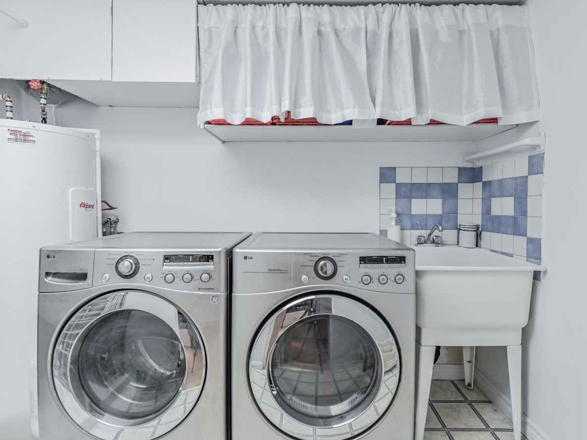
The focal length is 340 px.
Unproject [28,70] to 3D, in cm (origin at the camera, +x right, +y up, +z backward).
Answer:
(-134, 76, -170)

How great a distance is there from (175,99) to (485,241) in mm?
2077

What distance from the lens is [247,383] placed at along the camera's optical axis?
54.1 inches

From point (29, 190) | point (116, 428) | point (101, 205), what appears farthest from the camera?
point (101, 205)

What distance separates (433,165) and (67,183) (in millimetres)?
2159

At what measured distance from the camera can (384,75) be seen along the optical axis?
5.52 feet

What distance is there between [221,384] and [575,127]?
5.98 feet

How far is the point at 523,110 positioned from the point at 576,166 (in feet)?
1.35

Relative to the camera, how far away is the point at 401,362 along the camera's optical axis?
1394 millimetres

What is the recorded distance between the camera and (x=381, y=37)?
1.70 meters

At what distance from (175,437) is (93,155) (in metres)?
1.53

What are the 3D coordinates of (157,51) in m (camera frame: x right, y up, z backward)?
(-0.68, 0.85, -1.69)

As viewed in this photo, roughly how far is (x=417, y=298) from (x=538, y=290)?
616 mm

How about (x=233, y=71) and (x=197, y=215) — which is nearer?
(x=233, y=71)

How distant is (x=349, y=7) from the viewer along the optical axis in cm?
174

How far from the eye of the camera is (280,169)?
2.21 metres

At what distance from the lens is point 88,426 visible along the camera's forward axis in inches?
54.1

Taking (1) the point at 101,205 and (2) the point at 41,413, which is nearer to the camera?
(2) the point at 41,413

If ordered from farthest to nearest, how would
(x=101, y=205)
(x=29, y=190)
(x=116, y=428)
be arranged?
(x=101, y=205) → (x=29, y=190) → (x=116, y=428)

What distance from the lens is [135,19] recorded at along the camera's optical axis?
1688 mm

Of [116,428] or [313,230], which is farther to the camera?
[313,230]

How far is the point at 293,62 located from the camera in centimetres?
169

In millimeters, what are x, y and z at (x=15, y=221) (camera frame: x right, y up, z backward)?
(-1350, -10, -1631)
